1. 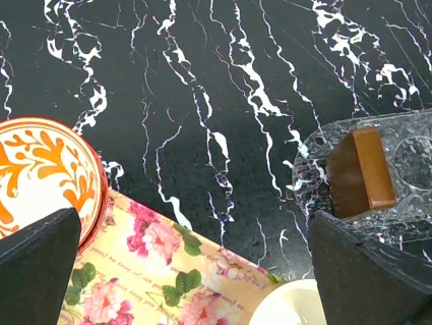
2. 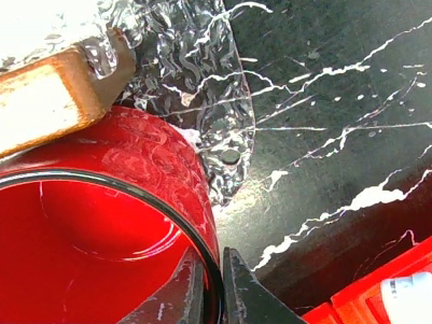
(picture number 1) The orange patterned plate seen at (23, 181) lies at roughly 31.9 centimetres from the camera.
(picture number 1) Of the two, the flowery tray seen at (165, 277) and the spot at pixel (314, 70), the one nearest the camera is the flowery tray seen at (165, 277).
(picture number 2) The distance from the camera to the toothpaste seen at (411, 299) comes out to 17.1 centimetres.
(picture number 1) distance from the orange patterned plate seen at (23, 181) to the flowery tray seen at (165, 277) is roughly 14.3 centimetres
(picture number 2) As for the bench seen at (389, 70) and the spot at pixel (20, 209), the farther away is the bench seen at (389, 70).
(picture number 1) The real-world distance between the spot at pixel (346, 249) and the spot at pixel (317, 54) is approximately 32.5 centimetres.
